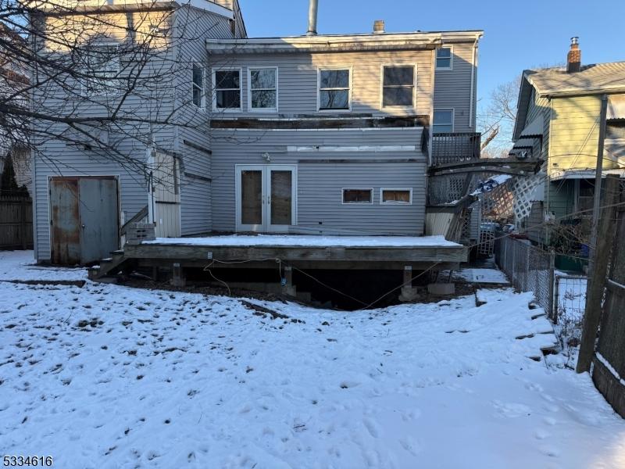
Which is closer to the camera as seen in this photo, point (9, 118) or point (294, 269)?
point (9, 118)

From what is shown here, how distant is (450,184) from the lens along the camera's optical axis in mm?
10727

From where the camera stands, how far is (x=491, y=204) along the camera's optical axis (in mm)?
10305

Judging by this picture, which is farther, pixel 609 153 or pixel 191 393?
pixel 609 153

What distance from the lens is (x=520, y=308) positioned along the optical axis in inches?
215

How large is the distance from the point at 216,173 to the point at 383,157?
4.79 m

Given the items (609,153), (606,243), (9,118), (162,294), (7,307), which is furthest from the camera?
(609,153)

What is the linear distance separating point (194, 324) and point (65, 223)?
652 cm

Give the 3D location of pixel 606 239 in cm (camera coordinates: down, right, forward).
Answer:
(4, 255, 336)

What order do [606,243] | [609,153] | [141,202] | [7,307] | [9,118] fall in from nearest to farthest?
1. [606,243]
2. [9,118]
3. [7,307]
4. [141,202]
5. [609,153]

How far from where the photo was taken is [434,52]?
412 inches

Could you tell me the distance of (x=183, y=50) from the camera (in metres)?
9.45

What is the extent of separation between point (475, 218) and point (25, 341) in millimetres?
12514

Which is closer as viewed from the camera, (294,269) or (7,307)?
(7,307)

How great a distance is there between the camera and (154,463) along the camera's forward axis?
264cm

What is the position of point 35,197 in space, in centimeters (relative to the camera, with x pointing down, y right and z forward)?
(-97, -725, 1016)

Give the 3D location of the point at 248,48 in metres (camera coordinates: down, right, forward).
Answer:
(-5.12, -1.78, 10.72)

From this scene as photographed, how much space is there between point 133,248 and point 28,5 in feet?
15.1

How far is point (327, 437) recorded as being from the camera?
2871 millimetres

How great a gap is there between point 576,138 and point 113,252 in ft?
45.7

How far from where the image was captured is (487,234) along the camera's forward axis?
593 inches

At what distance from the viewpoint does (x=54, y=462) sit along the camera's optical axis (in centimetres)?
269

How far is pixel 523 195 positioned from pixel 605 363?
7.10 m
